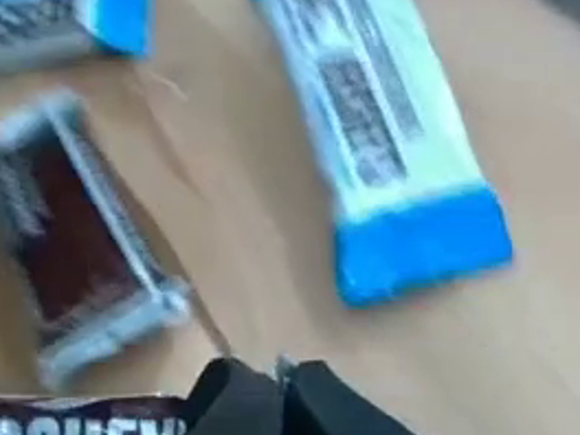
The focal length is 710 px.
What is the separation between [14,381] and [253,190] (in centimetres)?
6.3

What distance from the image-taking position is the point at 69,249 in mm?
140

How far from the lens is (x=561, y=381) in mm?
122

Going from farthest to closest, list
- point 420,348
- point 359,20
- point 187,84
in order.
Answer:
point 187,84 > point 359,20 > point 420,348

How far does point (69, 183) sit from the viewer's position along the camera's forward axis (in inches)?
5.88

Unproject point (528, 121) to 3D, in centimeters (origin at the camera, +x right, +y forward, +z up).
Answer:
(4.9, 15.4, 1.9)

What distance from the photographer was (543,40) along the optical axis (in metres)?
0.167

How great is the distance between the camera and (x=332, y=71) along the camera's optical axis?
149mm

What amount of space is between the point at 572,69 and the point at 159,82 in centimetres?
9.4

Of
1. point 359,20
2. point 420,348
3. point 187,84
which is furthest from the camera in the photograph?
point 187,84

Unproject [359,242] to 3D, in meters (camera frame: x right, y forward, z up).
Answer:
(0.012, 0.132, -0.005)

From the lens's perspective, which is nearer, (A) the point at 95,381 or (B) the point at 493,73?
(A) the point at 95,381

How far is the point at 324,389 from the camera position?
9.4cm

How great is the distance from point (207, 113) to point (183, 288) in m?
0.050

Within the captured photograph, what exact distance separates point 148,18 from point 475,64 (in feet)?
0.278

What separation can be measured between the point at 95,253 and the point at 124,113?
4.8cm

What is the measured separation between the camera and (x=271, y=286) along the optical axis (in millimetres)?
140

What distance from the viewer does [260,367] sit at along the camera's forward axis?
0.131 m

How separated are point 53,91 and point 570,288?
0.129 metres

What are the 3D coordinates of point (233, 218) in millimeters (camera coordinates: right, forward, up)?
(-12, 151, 0)

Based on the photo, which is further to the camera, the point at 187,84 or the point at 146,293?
the point at 187,84

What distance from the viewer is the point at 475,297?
0.133m
